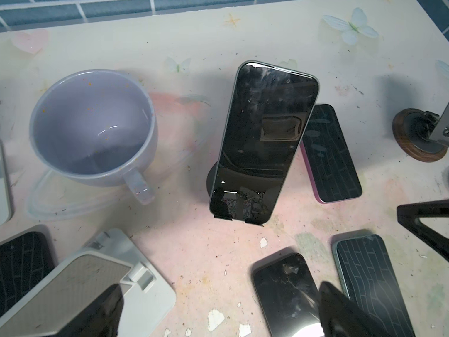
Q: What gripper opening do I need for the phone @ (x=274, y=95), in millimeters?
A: 70
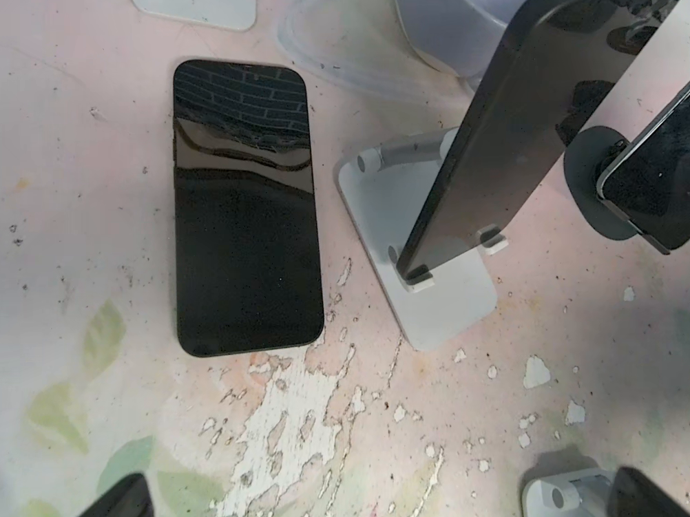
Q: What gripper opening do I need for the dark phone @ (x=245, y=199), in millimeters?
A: 71
